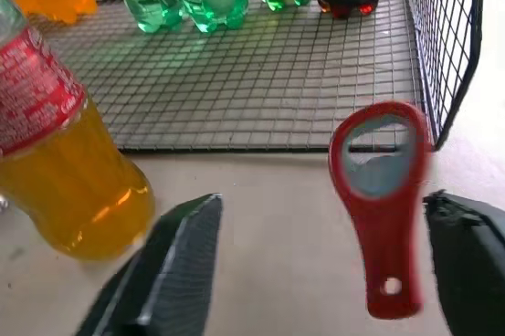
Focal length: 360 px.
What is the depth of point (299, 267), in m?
0.166
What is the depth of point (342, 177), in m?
0.102
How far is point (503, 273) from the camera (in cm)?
6.4
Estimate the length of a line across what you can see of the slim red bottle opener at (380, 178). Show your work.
Physical size ~ 6.3 cm
Edges: (380, 102), (380, 318)
Apparent size = 318 - 102 = 216 px
